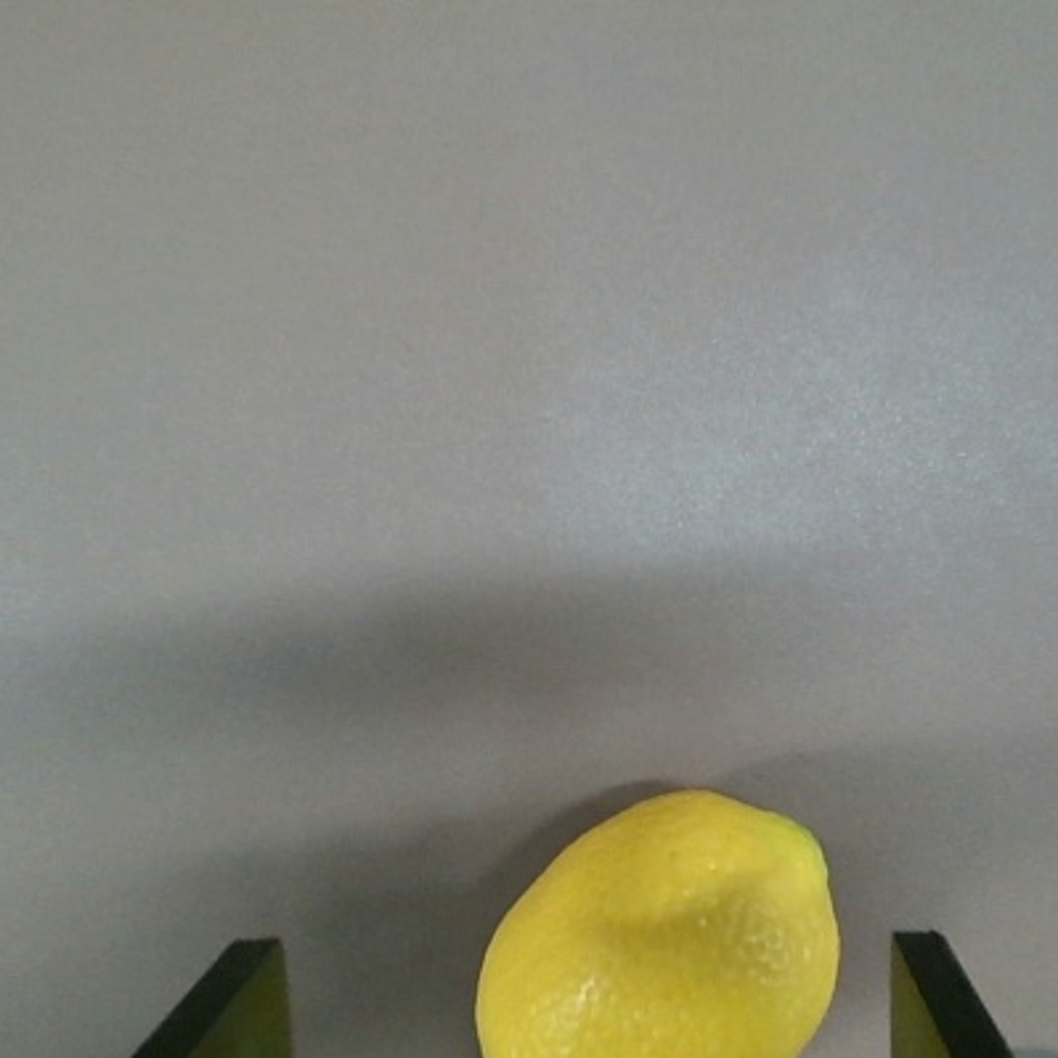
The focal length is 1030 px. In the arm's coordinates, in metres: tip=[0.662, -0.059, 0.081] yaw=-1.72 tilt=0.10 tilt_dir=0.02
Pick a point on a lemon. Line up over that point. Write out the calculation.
Lemon: pixel (656, 990)
Where the gripper would land: (610, 855)
Offset right in the image ~ 0.010 m
Offset up in the image ~ -0.021 m
Image right, in the arm's axes = (cos(yaw), sin(yaw)) = (cos(-1.72), sin(-1.72)) = (-0.149, -0.989)
Image up, in the arm's axes = (-sin(yaw), cos(yaw)) = (0.989, -0.149)
Move = offset right * image right + offset up * image up = 0.010 * (-0.149, -0.989) + (-0.021) * (0.989, -0.149) = (-0.022, -0.007) m
New position = tip + move = (0.662, -0.059) + (-0.022, -0.007) = (0.640, -0.066) m
Distance to move = sqrt((-0.022)**2 + (-0.007)**2) = 0.023 m
Lined up before the move (within 0.02 m)? 0.023 >= 0.02, so no
